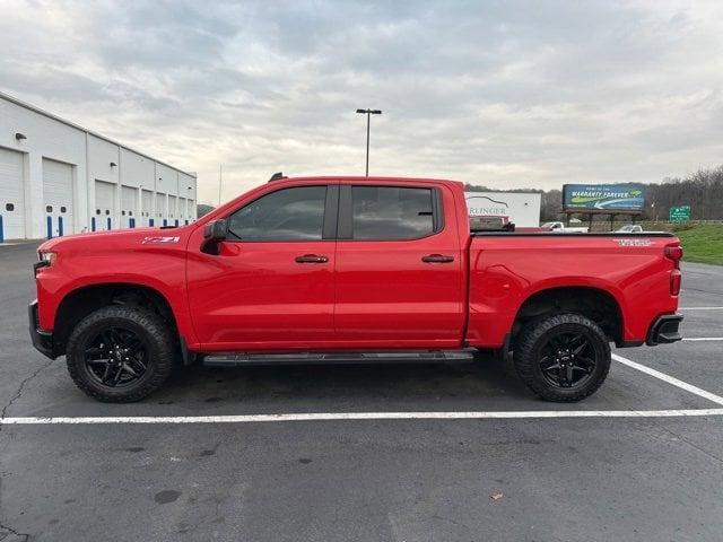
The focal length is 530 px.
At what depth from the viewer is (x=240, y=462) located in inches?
140

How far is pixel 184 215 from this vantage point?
211 ft

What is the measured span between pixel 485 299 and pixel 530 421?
1.05 m

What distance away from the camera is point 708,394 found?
4.99 m

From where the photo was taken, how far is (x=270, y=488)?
3.22 metres

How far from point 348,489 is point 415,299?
1.75 meters

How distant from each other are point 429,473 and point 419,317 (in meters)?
1.42

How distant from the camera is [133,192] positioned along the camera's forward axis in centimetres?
4422

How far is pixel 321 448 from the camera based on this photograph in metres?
3.76

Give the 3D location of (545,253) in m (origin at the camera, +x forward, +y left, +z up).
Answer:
(4.52, -1.56, 0.15)

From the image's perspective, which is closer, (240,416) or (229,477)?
(229,477)

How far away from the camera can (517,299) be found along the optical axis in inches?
179

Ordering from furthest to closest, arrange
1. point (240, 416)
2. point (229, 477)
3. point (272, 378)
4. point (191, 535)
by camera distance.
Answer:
point (272, 378), point (240, 416), point (229, 477), point (191, 535)

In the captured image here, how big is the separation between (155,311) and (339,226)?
1822 millimetres

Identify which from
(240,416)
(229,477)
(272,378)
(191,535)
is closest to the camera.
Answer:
(191,535)

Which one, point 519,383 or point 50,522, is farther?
point 519,383

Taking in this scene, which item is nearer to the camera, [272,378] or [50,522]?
[50,522]

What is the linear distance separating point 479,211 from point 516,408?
31.6m

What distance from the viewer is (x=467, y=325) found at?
15.1 ft

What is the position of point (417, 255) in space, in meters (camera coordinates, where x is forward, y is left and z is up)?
(4.46, -0.47, 0.13)

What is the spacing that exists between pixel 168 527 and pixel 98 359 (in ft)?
7.20

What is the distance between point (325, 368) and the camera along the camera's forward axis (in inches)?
222

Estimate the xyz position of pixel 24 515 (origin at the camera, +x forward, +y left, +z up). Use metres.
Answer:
(2.89, 1.83, -1.33)
